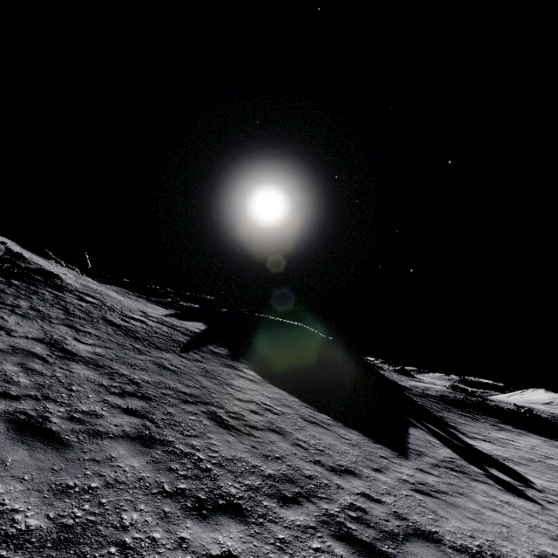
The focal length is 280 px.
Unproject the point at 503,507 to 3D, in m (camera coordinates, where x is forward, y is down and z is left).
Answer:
(8.18, 6.71, -6.58)

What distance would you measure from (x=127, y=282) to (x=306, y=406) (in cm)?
4342

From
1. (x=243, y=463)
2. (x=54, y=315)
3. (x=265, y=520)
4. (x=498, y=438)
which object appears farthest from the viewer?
(x=498, y=438)

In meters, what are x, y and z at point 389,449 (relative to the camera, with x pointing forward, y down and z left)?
(10.43, 6.37, -4.12)

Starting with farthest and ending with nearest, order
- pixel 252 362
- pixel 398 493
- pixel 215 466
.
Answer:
1. pixel 252 362
2. pixel 398 493
3. pixel 215 466

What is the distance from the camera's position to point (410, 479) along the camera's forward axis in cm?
827

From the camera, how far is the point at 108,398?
6.81 metres

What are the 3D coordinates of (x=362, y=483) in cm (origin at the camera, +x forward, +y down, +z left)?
(702, 514, -209)

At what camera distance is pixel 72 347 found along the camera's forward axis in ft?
30.5

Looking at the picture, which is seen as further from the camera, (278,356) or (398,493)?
(278,356)

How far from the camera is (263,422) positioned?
8.77m

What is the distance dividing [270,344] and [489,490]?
21.2 m

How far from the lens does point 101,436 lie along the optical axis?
207 inches

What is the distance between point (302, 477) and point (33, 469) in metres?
4.98

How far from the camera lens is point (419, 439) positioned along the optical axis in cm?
1343

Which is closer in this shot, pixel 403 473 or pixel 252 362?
pixel 403 473

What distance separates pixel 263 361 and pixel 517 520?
14394 mm

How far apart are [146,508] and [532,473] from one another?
1800 cm

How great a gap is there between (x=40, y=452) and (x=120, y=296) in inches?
1014

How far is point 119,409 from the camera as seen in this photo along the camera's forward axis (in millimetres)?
6477

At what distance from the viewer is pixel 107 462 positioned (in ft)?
15.2

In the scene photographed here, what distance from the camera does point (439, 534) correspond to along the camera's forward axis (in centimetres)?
578

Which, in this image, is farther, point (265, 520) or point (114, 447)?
point (114, 447)
